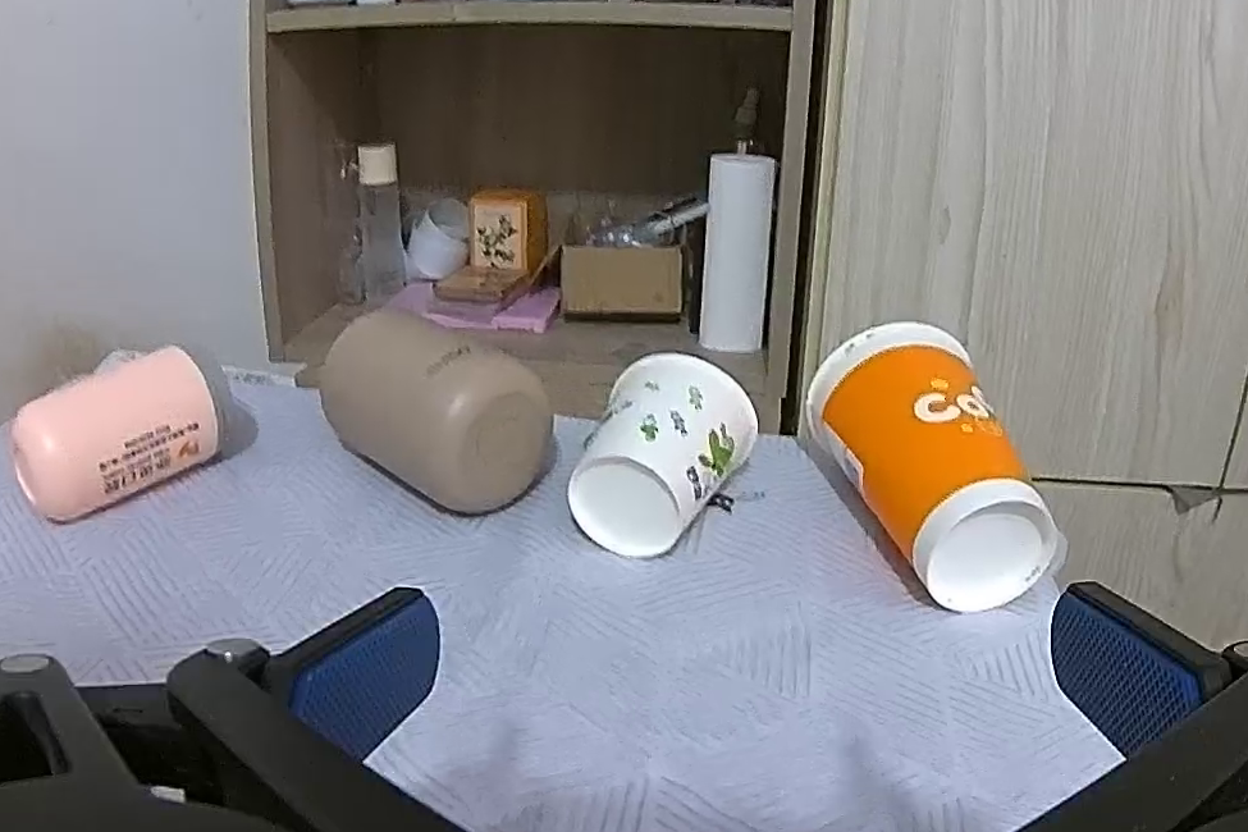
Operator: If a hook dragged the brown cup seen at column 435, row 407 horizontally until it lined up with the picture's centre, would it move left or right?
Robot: Right
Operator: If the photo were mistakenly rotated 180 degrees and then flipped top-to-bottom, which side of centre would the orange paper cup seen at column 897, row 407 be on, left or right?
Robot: Left
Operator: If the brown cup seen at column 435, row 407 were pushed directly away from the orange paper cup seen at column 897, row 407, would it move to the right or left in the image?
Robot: Left
